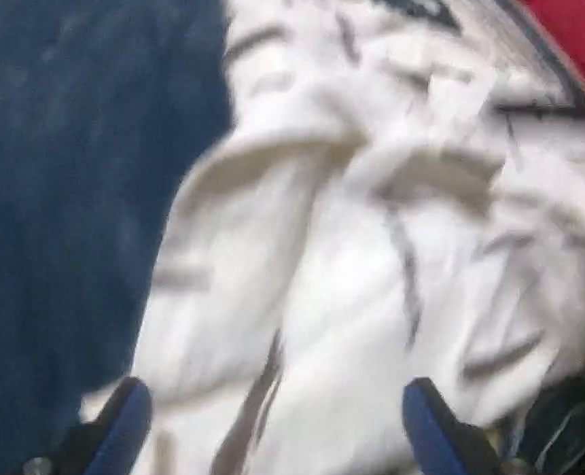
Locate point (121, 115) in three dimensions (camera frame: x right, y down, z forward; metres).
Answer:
(-0.096, -0.071, 0.217)

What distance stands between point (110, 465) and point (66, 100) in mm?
211

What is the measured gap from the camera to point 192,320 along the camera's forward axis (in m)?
0.158

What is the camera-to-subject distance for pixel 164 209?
197 millimetres

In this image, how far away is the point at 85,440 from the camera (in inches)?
2.86

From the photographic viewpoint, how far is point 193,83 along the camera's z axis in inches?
9.65

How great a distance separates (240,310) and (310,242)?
5.0cm

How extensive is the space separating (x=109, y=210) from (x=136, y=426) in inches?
4.90

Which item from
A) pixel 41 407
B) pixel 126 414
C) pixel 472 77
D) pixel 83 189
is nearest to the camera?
pixel 126 414

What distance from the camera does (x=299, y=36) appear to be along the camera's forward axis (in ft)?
0.923

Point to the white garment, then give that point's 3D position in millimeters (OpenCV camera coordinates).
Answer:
(345, 253), at (25, 7, 193)

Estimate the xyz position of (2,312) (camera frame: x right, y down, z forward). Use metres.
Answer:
(-0.126, 0.030, 0.147)

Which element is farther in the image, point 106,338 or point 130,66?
point 130,66

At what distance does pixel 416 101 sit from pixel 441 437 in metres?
0.264

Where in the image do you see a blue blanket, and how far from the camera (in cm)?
(19, 158), 18.4 cm

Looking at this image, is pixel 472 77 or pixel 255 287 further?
pixel 472 77

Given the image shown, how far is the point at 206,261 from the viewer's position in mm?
172

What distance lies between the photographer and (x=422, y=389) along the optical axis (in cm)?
10.2

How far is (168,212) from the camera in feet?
0.647
